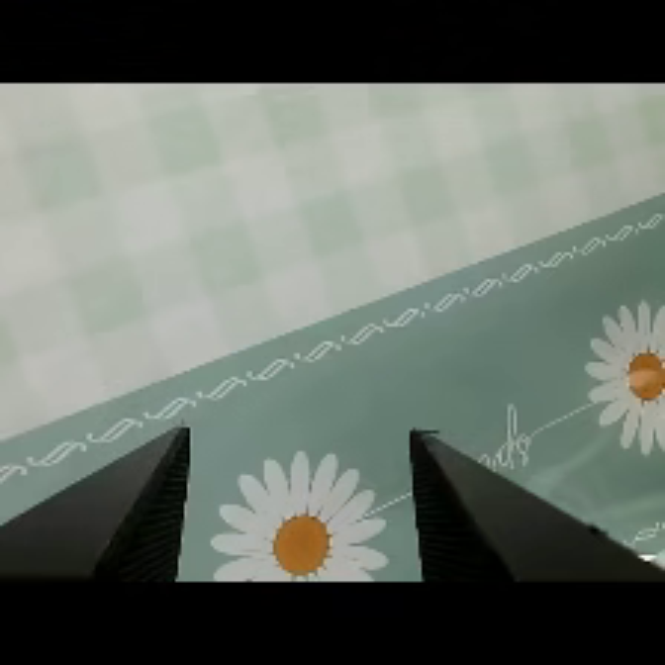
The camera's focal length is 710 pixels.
Depth reading at point (298, 458)? Tell me briefly. Answer: The distance between the lens and point (298, 458) is 45.7 cm.
Estimate depth: point (434, 135). Answer in a sentence. Answer: Relative to the camera, point (434, 135) sits at a depth of 50.4 cm.
Which object, point (146, 105) or point (503, 256), has more distance to the camera? Answer in a sentence. Answer: Comparing point (146, 105) with point (503, 256), the object at greater depth is point (503, 256).
depth from camera for point (295, 268)
Tell me briefly. Answer: Along the camera's viewing axis, point (295, 268) is 46.2 cm out.
How far from the camera would you say point (339, 559) is? Answer in a sentence. Answer: From the look of it, point (339, 559) is 46.3 cm from the camera.
Range to point (135, 369)? Answer in a sentence. Answer: From the look of it, point (135, 369) is 42.4 cm from the camera.
How far apart are point (135, 369) and point (503, 256) in real space, point to point? Tell me briefly. Answer: distance from point (135, 369) to point (503, 256) is roughly 27.5 cm
